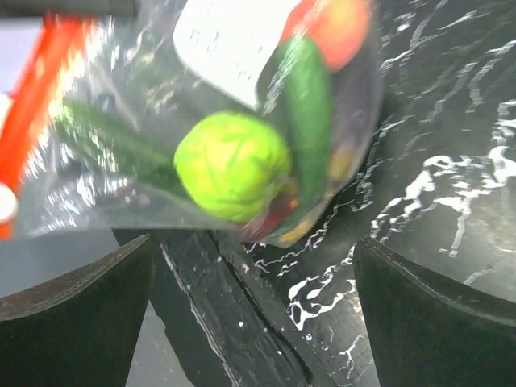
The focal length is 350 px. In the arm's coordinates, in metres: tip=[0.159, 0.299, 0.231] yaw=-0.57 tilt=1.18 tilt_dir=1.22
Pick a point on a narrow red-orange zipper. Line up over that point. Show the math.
Narrow red-orange zipper: at (65, 32)
Where the gripper would land: (361, 265)
Offset right in the image ≈ -0.065 m
Offset up in the image ≈ 0.092 m
Image right, in the arm's axes = (cos(yaw), sin(yaw)) = (cos(-0.57), sin(-0.57)) = (0.842, -0.540)
Image up, in the arm's axes = (-sin(yaw), cos(yaw)) = (0.540, 0.842)
Move = offset right × image right + offset up × image up = -0.065 × (0.842, -0.540) + 0.092 × (0.540, 0.842) = (-0.005, 0.113) m
New position = tip + move = (0.159, 0.299) + (-0.005, 0.113) = (0.154, 0.412) m
Distance to move = √((-0.005)² + 0.113²) = 0.113 m
Lined up before moving (within 0.02 m)? 0.113 ≥ 0.02, so no
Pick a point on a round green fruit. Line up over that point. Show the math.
Round green fruit: at (232, 156)
Where the gripper would land: (361, 265)
Offset right in the image ≈ -0.026 m
Offset up in the image ≈ 0.052 m
Image right, in the arm's axes = (cos(yaw), sin(yaw)) = (cos(-0.57), sin(-0.57)) = (0.842, -0.540)
Image up, in the arm's axes = (-sin(yaw), cos(yaw)) = (0.540, 0.842)
Move = offset right × image right + offset up × image up = -0.026 × (0.842, -0.540) + 0.052 × (0.540, 0.842) = (0.006, 0.058) m
New position = tip + move = (0.159, 0.299) + (0.006, 0.058) = (0.165, 0.357) m
Distance to move = √(0.006² + 0.058²) = 0.058 m
Lined up before moving (within 0.02 m)? 0.058 ≥ 0.02, so no
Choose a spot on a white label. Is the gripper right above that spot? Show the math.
White label: at (227, 66)
Where the gripper would land: (361, 265)
Offset right in the image ≈ -0.017 m
Offset up in the image ≈ 0.095 m
Image right, in the arm's axes = (cos(yaw), sin(yaw)) = (cos(-0.57), sin(-0.57)) = (0.842, -0.540)
Image up, in the arm's axes = (-sin(yaw), cos(yaw)) = (0.540, 0.842)
Move = offset right × image right + offset up × image up = -0.017 × (0.842, -0.540) + 0.095 × (0.540, 0.842) = (0.037, 0.089) m
New position = tip + move = (0.159, 0.299) + (0.037, 0.089) = (0.196, 0.388) m
Distance to move = √(0.037² + 0.089²) = 0.096 m
Lined up (within 0.02 m)? 0.096 ≥ 0.02, so no
